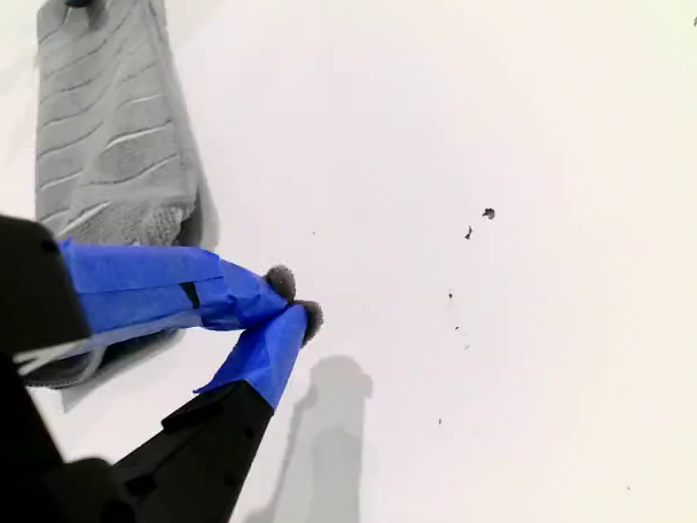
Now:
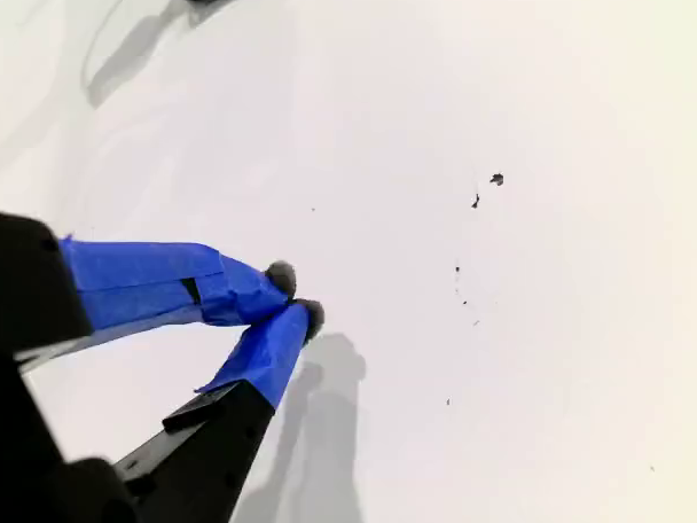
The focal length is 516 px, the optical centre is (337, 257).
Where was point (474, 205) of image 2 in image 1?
[466, 236]
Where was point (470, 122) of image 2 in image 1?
[463, 160]
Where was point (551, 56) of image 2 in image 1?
[535, 102]
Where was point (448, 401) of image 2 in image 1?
[446, 417]
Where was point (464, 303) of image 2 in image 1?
[456, 328]
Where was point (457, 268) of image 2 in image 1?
[450, 295]
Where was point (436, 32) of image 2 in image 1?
[430, 77]
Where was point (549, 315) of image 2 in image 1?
[536, 338]
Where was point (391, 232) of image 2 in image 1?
[392, 260]
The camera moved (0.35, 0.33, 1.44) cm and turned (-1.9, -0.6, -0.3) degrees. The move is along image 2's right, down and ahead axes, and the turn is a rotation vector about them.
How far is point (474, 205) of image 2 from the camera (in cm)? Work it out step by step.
In image 1: (466, 236)
Lens distortion: small
Corrected for the turn = (466, 236) rotated by (1.9, 0.6, 0.3) degrees = (472, 219)
Disparity in y = 219 - 205 = 14 px
Pixels from centre = 219 - 257 = -38 px
Depth = (focal length × move down - pixels from centre × move ahead) / disparity = (516 × 0.33 - (-38) × 1.44) / 14 = (170.28 - (-54.72)) / 14 = 225 / 14 = 16.1 cm
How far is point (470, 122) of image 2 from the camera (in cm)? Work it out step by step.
In image 1: (463, 160)
Lens distortion: small
Corrected for the turn = (463, 160) rotated by (1.9, 0.6, 0.3) degrees = (470, 143)
Disparity in y = 143 - 122 = 21 px
Pixels from centre = 143 - 257 = -114 px
Depth = (focal length × move down - pixels from centre × move ahead) / disparity = (516 × 0.33 - (-114) × 1.44) / 21 = (170.28 - (-164.16)) / 21 = 334.44 / 21 = 15.9 cm
